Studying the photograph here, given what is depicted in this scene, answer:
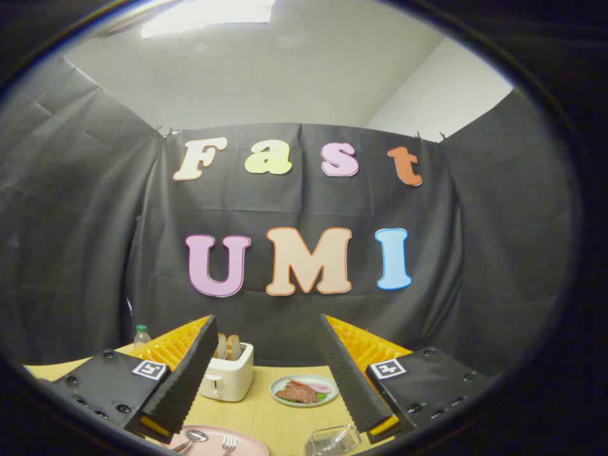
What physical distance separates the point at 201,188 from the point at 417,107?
2153 millimetres

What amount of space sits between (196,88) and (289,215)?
2224 millimetres

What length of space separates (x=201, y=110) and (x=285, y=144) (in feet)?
6.180

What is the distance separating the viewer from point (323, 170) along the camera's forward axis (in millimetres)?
938

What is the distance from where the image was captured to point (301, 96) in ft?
6.755

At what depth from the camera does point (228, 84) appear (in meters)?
1.677

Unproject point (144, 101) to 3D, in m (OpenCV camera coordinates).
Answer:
(-1.790, -1.820, 1.431)

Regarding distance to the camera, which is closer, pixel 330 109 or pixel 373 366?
pixel 373 366

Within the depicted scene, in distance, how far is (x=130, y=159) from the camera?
746 mm

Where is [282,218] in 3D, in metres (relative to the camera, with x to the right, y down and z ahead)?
(-0.090, -0.044, 0.859)

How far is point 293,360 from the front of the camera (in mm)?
687

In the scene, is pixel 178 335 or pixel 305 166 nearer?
pixel 178 335

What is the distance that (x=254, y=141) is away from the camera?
0.978 metres

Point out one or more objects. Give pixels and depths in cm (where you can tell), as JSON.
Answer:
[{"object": "cream toaster", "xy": [226, 377], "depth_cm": 33.1}, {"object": "yellow table", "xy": [259, 415]}, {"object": "bottle", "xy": [141, 336], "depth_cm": 34.5}, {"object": "wire cutlery holder", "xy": [334, 440]}, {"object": "pink plate", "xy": [250, 443]}]

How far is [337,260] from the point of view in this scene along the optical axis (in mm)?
822

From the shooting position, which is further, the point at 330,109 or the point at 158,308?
the point at 330,109

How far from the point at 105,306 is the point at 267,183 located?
1.019m

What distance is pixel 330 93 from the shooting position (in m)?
2.038
